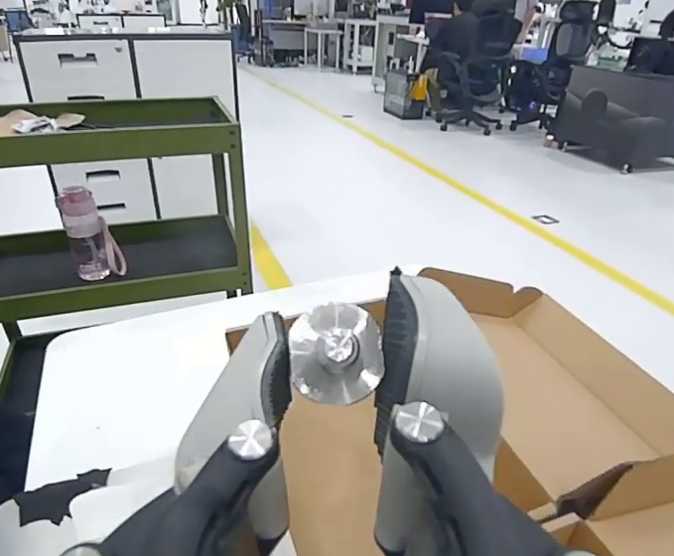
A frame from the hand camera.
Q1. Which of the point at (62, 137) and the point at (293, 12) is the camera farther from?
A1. point at (293, 12)

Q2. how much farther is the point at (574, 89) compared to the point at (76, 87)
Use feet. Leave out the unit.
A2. 5.9

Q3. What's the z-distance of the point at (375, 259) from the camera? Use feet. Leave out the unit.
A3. 6.8

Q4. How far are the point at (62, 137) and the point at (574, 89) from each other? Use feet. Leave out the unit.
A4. 11.9

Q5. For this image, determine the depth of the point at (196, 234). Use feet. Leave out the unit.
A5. 4.4

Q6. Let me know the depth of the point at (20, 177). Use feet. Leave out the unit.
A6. 9.5

